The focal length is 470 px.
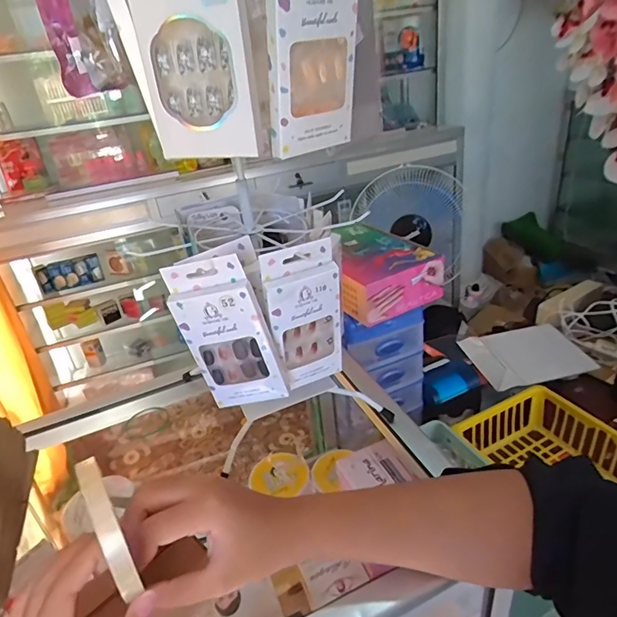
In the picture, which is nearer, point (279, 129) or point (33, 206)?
point (279, 129)

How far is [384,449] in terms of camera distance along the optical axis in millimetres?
540

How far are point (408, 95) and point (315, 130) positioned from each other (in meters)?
2.097

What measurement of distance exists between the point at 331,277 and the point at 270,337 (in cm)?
7.4

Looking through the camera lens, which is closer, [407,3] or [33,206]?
[33,206]

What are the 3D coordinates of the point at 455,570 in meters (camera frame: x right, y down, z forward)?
(0.111, 0.199, 0.357)

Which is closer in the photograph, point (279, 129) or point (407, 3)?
point (279, 129)

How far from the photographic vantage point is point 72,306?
1821mm

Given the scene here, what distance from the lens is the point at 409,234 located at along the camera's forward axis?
4.877 feet

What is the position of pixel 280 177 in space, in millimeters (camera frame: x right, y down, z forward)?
(-107, -499, 1794)

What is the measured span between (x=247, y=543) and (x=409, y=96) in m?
2.252

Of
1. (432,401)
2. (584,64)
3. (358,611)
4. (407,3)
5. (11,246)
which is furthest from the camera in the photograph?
(407,3)

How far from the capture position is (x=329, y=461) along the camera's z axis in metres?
0.687

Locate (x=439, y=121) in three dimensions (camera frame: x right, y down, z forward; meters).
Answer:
(0.585, -0.834, 2.104)

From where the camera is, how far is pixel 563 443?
0.754 meters

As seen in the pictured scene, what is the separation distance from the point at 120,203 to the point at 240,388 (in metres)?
1.460

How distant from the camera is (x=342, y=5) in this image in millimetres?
314

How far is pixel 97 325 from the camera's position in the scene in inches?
72.17

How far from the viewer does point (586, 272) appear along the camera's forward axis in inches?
92.59

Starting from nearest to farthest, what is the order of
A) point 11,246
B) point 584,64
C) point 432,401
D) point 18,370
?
1. point 432,401
2. point 584,64
3. point 18,370
4. point 11,246

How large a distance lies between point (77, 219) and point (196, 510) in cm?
162.9

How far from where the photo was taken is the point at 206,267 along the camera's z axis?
37.0 centimetres

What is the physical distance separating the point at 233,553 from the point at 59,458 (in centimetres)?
165.4
